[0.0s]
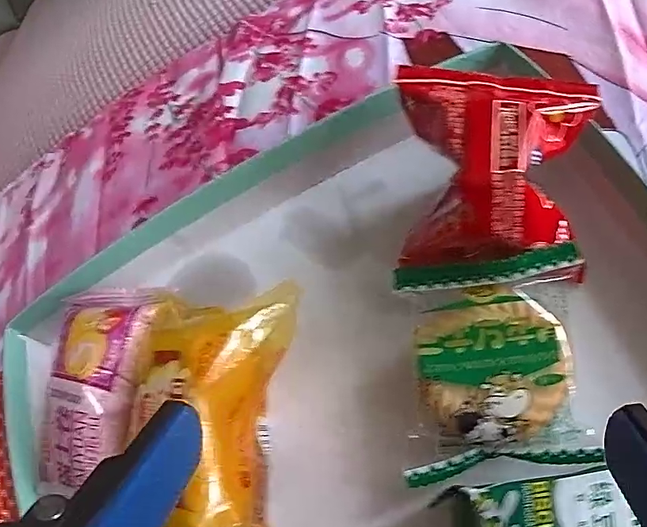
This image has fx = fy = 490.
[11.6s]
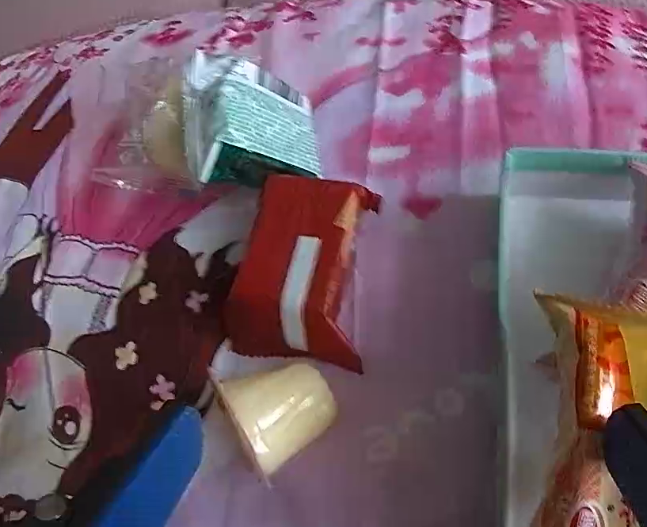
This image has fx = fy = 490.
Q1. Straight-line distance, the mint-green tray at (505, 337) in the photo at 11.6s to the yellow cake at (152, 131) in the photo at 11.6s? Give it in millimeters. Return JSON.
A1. {"result_mm": 178}

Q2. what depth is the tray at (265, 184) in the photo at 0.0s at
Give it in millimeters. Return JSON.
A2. {"result_mm": 215}

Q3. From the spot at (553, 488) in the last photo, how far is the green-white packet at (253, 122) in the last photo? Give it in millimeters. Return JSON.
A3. {"result_mm": 175}

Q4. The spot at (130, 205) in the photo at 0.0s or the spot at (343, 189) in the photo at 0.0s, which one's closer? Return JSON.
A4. {"result": "spot at (343, 189) in the photo at 0.0s"}

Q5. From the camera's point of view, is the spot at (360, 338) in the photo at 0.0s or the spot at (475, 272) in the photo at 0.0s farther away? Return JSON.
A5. {"result": "spot at (360, 338) in the photo at 0.0s"}

